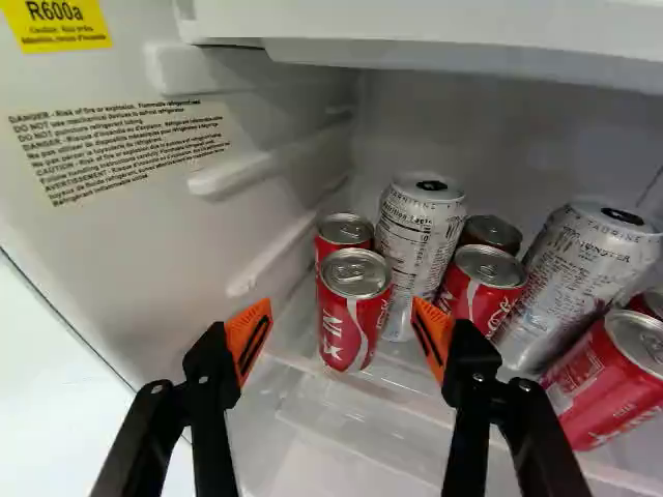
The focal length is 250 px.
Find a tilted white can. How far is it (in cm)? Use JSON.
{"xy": [582, 273], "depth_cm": 16.1}
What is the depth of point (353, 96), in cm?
31.6
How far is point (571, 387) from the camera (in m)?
0.167
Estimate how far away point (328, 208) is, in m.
0.332
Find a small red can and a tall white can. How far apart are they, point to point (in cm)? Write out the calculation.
Small red can: at (351, 326), depth ≈ 17.9 cm
Tall white can: at (420, 233), depth ≈ 17.6 cm
Gap in the image plane ≈ 8.3 cm
Depth gap = 17.9 − 17.6 = 0.3 cm
Distance = √(gap in the image plane² + depth gap²) = √(8.3² + 0.3²) = 8.3 cm
